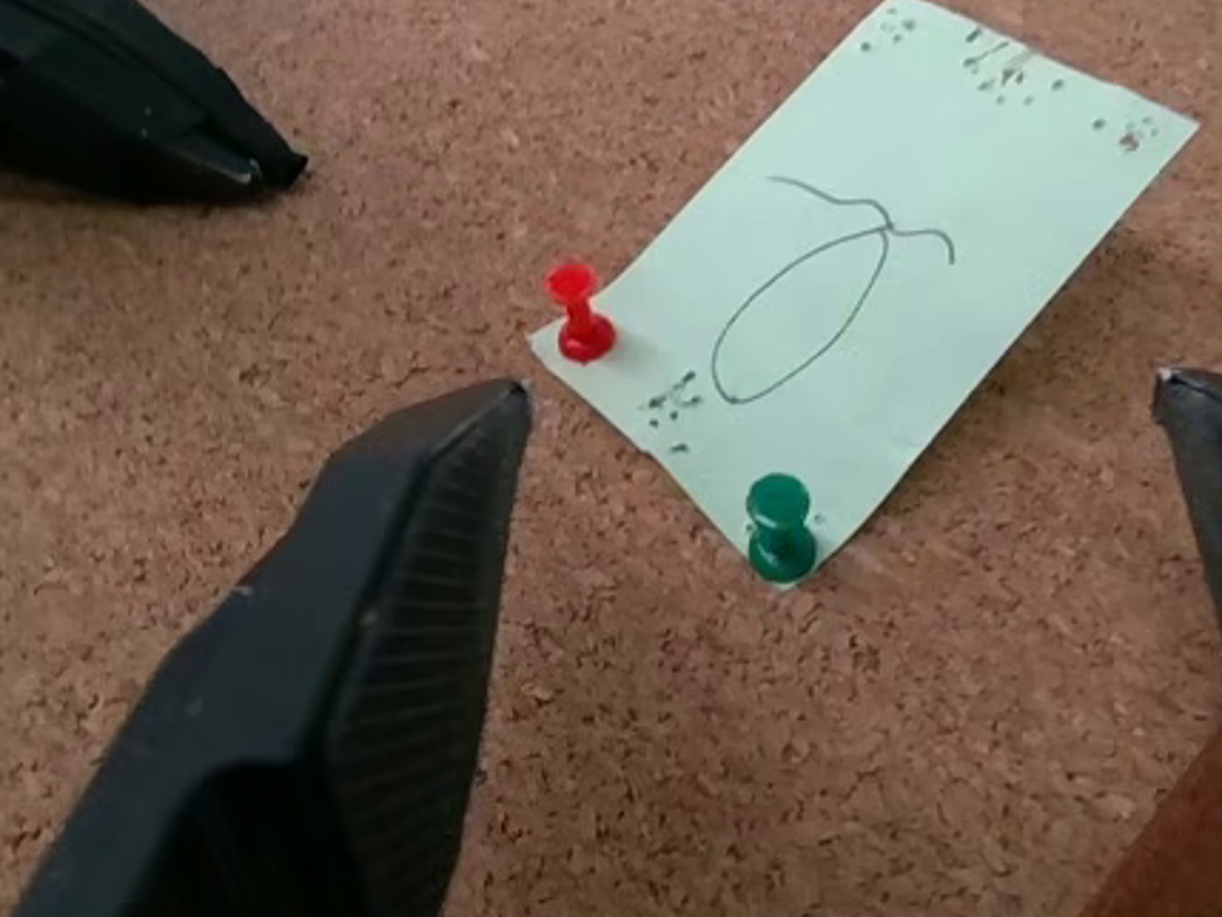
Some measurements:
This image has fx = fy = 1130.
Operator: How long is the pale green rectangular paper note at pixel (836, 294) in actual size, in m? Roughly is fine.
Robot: 0.07 meters.
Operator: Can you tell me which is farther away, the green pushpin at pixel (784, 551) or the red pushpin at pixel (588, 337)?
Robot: The red pushpin.
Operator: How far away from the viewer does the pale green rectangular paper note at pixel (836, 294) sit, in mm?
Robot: 143 millimeters.
